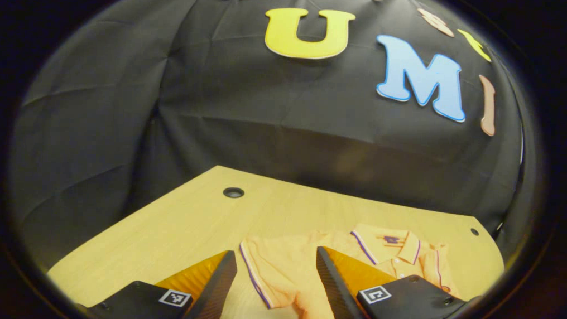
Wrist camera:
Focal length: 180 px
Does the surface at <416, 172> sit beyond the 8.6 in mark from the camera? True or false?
true
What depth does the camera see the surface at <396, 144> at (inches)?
17.2 in from the camera.
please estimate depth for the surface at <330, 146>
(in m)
Estimated at 0.490 m.
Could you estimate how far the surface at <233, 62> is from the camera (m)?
Around 0.473 m.
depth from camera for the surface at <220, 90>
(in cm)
I'd estimate 50.4 cm.
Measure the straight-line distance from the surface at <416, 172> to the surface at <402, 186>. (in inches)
About 2.7 in, straight-line.
